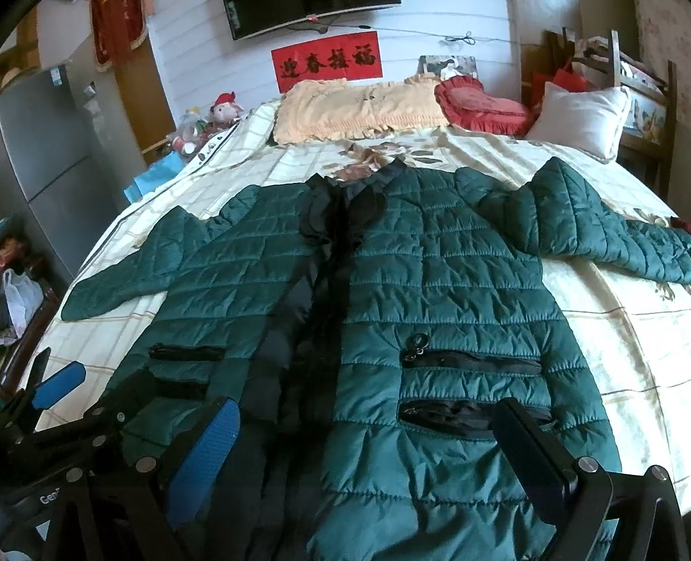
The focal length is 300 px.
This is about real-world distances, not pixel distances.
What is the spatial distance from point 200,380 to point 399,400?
0.168 meters

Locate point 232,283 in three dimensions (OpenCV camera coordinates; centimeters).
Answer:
(-13.0, 0.1, 32.9)

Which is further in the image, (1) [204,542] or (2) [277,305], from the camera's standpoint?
(2) [277,305]

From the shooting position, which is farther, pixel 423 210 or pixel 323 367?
pixel 423 210

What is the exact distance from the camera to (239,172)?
0.779 meters

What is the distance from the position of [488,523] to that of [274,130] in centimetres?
128.0

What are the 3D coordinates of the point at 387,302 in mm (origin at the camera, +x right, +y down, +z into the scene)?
(36, 19, 257)

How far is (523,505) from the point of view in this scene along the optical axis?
0.113m

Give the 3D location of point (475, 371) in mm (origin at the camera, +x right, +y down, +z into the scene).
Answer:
(93, 64, 194)

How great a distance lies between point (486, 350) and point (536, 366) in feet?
0.143

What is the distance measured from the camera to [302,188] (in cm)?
49.5

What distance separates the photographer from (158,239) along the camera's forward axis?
0.425 meters

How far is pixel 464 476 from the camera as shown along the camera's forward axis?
0.456ft

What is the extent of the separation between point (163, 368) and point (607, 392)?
16.40 inches

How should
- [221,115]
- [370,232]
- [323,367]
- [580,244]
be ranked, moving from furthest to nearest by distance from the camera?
1. [221,115]
2. [370,232]
3. [580,244]
4. [323,367]

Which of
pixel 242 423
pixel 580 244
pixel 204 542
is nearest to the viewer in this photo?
pixel 204 542

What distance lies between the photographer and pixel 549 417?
15.5 cm

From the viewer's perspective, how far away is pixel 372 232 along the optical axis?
1.186ft

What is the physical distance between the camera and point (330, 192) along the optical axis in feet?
1.484

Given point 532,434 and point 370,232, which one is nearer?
point 532,434

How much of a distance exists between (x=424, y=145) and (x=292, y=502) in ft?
2.455

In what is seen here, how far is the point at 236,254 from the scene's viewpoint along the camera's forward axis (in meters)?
0.373

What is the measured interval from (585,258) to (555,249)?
67 mm
